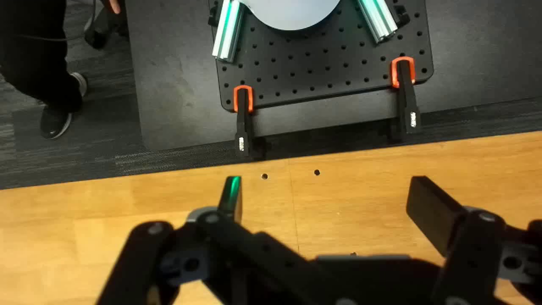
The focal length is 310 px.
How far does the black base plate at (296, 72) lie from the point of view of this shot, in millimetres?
roughly 458 millimetres
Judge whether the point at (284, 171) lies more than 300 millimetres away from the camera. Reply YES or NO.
YES
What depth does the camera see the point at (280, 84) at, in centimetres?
roughly 46.1 centimetres
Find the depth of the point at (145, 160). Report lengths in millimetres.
roughly 1333 millimetres
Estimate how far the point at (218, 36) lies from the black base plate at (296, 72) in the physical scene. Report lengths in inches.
roughly 5.1 inches
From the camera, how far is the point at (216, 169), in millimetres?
roughly 501 millimetres
